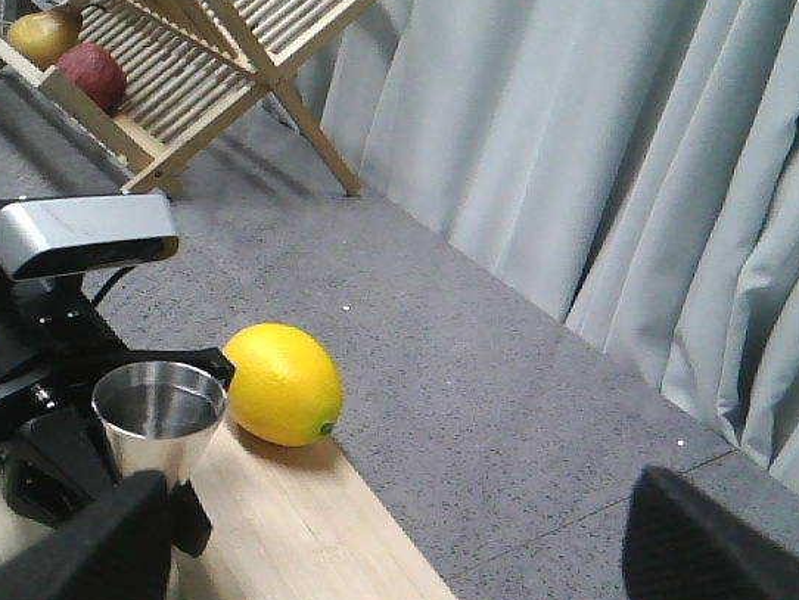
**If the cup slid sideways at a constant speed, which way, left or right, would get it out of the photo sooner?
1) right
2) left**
2)

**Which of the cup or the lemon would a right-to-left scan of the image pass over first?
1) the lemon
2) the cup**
1)

